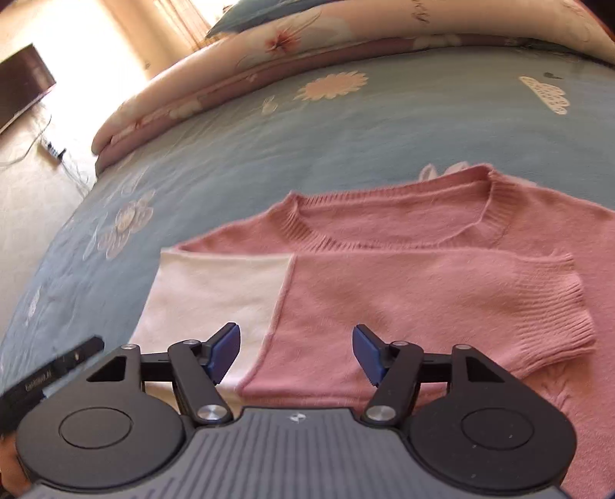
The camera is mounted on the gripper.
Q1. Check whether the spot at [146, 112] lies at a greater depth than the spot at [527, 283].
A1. yes

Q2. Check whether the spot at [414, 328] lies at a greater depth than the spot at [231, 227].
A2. no

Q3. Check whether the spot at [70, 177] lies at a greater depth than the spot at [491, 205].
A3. yes

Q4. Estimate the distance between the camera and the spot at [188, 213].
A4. 0.34 metres

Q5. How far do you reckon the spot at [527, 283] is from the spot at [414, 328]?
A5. 0.08 metres

